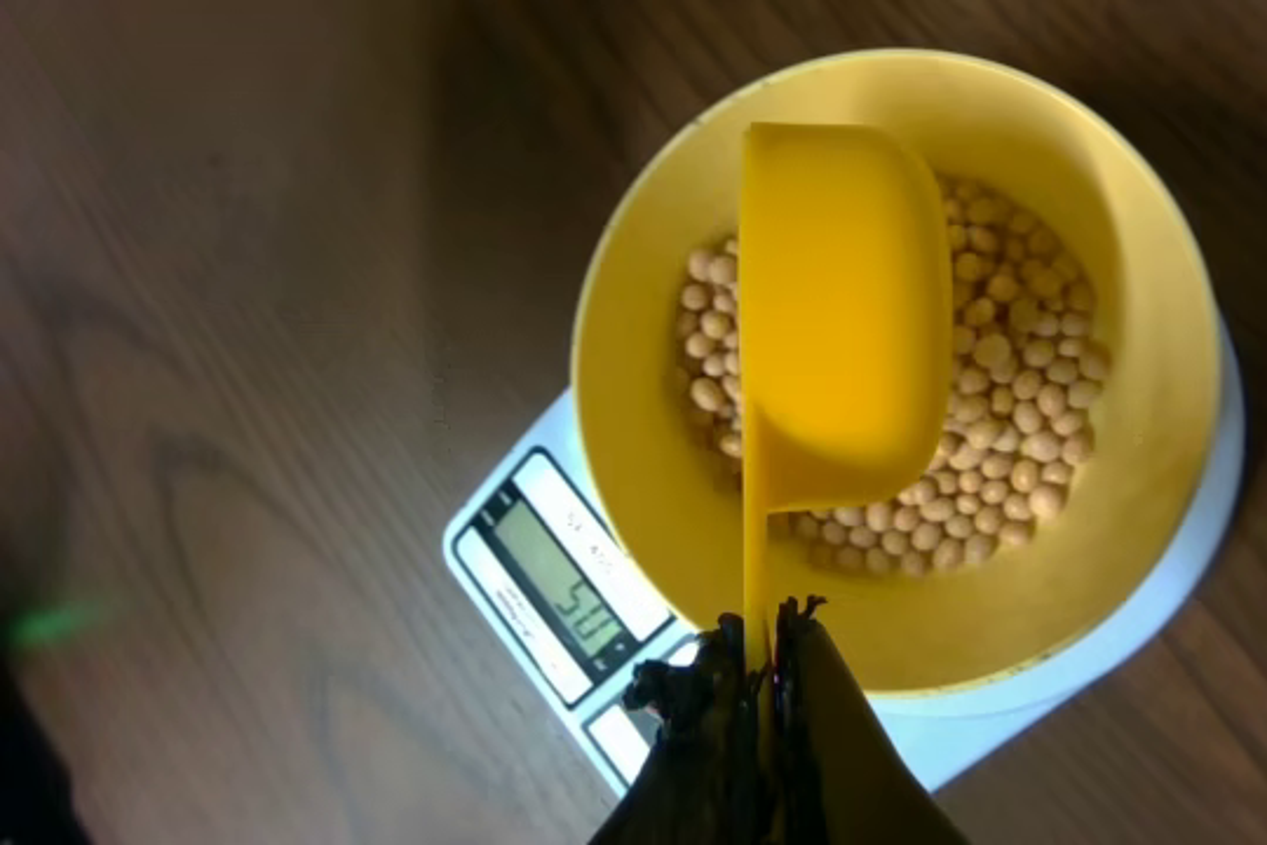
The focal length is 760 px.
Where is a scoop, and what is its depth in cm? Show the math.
Pixel: (848, 296)
Edge pixels: (742, 396), (946, 396)
Apparent size = 946 - 742 = 204 px
Physical size ≈ 2.8 cm
Distance = focal length × physical size / apparent size = 760 × 2.8 / 204 = 10.4 cm
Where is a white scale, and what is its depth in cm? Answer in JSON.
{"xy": [576, 611], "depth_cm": 23.7}
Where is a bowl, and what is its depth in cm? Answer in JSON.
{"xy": [942, 632], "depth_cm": 15.4}
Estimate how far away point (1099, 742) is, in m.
0.207
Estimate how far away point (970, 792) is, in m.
0.219
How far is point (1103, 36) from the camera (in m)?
0.198
